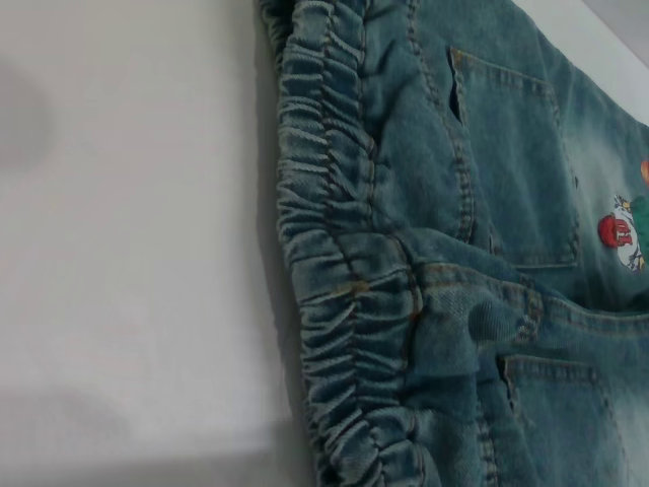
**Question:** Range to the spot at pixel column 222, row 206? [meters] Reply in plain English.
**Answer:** The camera sees the spot at pixel column 222, row 206 at a depth of 0.214 m.

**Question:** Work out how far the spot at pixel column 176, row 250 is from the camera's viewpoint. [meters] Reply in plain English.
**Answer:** The distance from the camera to the spot at pixel column 176, row 250 is 0.196 m.

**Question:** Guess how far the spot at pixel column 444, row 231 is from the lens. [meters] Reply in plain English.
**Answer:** The depth at the spot at pixel column 444, row 231 is 0.274 m.

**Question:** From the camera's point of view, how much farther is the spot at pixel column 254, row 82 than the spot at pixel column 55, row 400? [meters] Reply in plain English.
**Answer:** The spot at pixel column 254, row 82 is farther from the camera than the spot at pixel column 55, row 400 by 0.079 m.

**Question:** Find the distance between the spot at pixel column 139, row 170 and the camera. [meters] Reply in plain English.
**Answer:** The spot at pixel column 139, row 170 has a depth from the camera of 0.193 m.

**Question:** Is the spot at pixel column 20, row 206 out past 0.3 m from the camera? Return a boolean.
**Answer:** false

